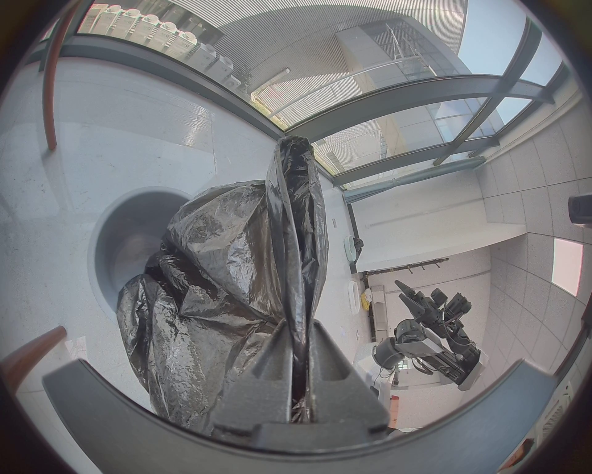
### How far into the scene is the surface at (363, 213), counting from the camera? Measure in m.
It's about 3.01 m away.

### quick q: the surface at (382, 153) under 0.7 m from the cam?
No

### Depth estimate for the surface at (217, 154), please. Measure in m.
The surface at (217, 154) sits about 0.59 m away.

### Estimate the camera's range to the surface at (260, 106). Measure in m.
That's 0.79 m.

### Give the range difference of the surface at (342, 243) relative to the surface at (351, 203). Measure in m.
I'd say -0.99 m.

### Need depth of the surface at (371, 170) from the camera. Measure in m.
Around 2.09 m.

